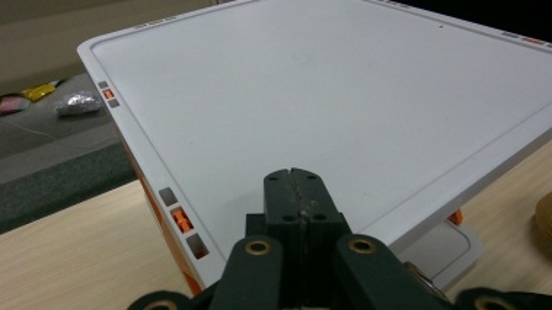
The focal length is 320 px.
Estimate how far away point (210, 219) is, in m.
0.095
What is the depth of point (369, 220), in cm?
9.1
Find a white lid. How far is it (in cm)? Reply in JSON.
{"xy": [335, 109], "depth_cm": 15.8}
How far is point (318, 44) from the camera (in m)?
0.217
